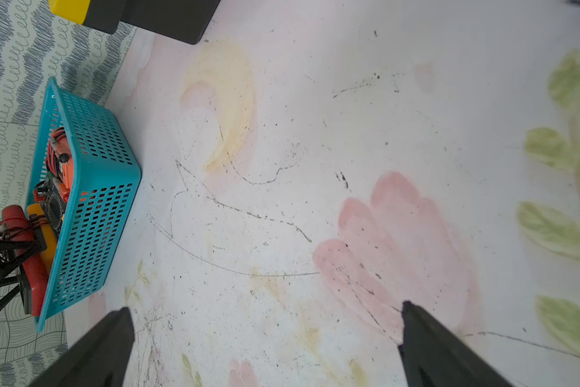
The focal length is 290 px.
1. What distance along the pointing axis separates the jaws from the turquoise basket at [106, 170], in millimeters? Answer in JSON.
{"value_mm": 302}
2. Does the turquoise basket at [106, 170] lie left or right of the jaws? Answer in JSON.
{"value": "left"}
